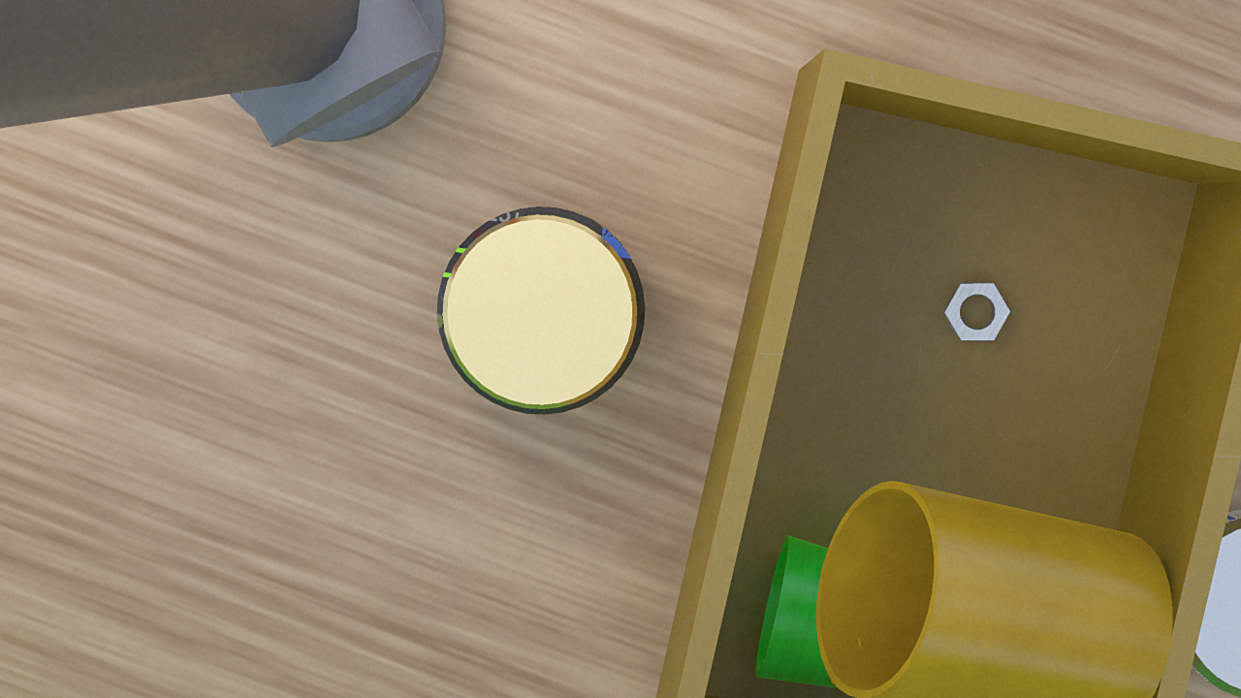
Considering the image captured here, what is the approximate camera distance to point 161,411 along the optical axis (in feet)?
4.474

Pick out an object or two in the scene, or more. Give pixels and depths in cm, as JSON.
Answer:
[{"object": "jar", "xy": [541, 310], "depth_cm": 123.8}]

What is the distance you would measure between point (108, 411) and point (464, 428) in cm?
16.4

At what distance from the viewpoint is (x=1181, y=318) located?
1324 millimetres

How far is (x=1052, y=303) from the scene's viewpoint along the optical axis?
1.359 meters

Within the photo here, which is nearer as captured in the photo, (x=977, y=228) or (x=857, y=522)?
(x=857, y=522)

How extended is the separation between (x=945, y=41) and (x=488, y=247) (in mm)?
256

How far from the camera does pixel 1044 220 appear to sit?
4.453ft

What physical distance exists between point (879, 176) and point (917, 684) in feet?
0.936

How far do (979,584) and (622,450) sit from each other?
25.4 cm

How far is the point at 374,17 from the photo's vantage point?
1.210 metres

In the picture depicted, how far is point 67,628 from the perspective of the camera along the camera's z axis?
136.8 centimetres

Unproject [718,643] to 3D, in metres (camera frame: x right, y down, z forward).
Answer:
(0.045, 0.135, 1.366)

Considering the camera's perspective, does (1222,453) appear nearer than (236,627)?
Yes

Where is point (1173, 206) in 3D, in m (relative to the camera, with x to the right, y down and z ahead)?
(0.253, -0.065, 1.357)

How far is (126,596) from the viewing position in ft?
4.486

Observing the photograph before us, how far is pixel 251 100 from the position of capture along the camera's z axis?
122.6 cm
